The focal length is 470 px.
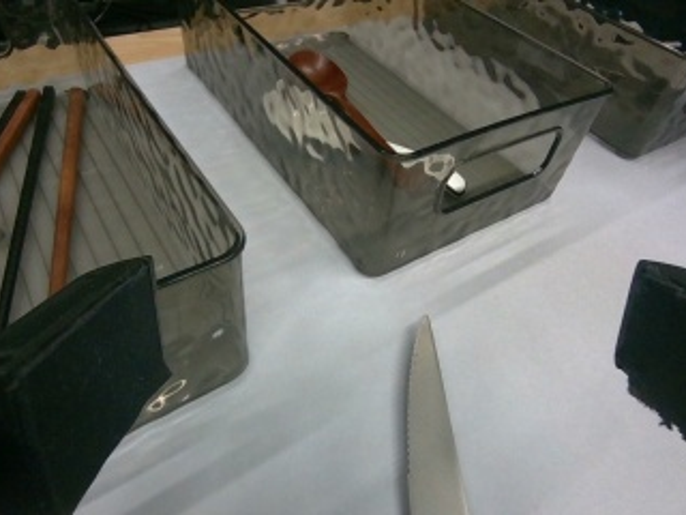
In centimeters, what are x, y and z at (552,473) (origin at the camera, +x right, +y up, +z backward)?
(8.3, -8.5, -18.3)

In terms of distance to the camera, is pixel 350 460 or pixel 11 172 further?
pixel 11 172

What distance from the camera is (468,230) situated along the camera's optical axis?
0.858 feet

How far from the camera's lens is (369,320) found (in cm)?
22.2

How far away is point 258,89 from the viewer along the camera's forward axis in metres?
0.265

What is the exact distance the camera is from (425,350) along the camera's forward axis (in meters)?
0.206

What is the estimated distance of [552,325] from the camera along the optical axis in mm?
232

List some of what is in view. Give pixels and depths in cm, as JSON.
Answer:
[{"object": "knife", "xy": [431, 428], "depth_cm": 18.4}]

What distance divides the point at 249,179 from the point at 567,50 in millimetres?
258

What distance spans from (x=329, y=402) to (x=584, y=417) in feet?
0.364

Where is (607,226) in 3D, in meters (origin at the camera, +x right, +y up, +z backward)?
(0.164, 0.019, -0.287)

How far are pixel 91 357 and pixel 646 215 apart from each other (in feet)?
1.084

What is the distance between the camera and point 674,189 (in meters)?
0.321

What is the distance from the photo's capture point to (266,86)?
25.4 cm

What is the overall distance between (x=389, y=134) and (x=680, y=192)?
8.15 inches

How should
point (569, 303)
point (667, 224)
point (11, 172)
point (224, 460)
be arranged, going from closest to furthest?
point (224, 460), point (569, 303), point (11, 172), point (667, 224)

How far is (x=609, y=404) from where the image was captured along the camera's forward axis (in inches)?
8.07

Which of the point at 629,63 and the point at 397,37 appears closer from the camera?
the point at 629,63
